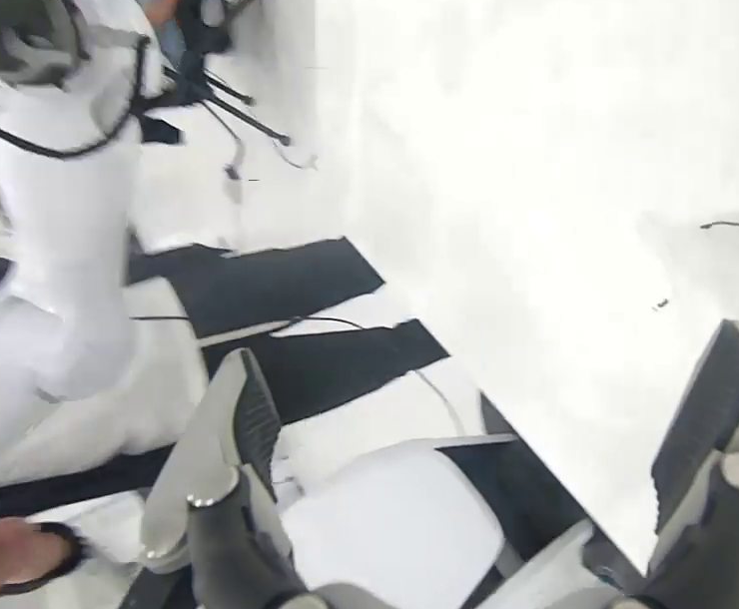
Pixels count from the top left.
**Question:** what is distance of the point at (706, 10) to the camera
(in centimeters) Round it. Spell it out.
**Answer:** Nineteen centimetres.

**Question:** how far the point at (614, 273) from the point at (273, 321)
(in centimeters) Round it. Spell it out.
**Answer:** Seventy-eight centimetres.

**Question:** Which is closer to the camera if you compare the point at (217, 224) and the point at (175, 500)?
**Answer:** The point at (175, 500).

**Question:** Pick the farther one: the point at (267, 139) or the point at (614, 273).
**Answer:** The point at (267, 139).

